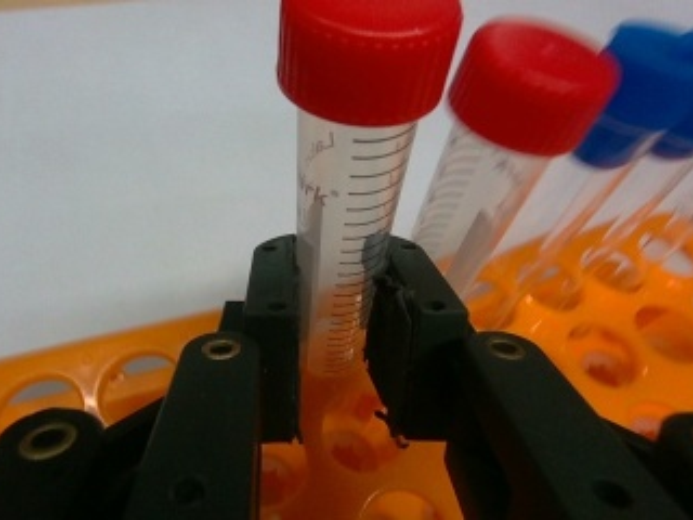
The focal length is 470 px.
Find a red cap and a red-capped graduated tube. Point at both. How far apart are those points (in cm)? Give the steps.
Red cap: pixel (533, 83), depth ≈ 6.0 cm
Red-capped graduated tube: pixel (364, 57), depth ≈ 5.0 cm
Offset across the image ≈ 2.3 cm
Depth offset = 6.0 - 5.0 = 1.0 cm
Total distance = √(offset across the image² + depth offset²) = √(2.3² + 1.0²) = 2.5 cm
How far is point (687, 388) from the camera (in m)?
0.12
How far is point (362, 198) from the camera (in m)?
0.07
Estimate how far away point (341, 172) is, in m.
0.07
